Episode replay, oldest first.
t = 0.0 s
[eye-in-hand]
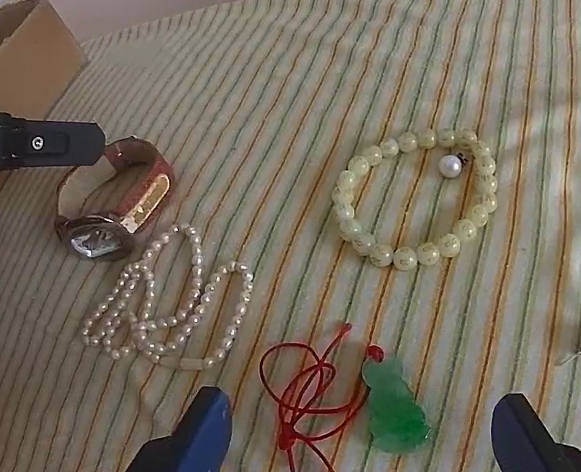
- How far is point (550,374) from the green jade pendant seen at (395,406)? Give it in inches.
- Approximately 2 in.
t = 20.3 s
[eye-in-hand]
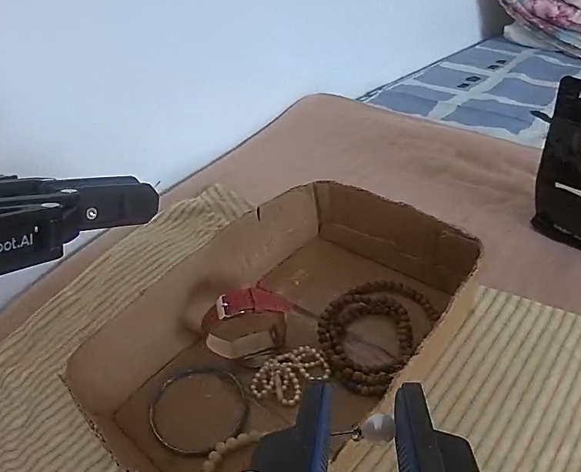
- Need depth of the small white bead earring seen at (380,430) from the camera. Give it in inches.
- That's 5 in.
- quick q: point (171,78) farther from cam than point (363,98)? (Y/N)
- N.
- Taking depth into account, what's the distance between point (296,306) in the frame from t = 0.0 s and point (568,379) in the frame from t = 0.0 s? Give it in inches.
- Estimated: 4 in.
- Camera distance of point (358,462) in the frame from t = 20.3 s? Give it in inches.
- I'd estimate 10 in.
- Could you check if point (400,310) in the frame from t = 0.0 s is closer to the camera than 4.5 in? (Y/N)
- N.
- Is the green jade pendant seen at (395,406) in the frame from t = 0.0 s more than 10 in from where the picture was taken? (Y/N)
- N.
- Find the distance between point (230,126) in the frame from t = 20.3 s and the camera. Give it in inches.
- Roughly 25 in from the viewpoint.
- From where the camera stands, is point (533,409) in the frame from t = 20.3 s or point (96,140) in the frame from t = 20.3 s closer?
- Point (533,409) in the frame from t = 20.3 s, it seems.
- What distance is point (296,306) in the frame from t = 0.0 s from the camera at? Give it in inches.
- 6 in, roughly.
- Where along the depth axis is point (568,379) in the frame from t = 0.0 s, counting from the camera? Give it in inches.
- About 5 in.
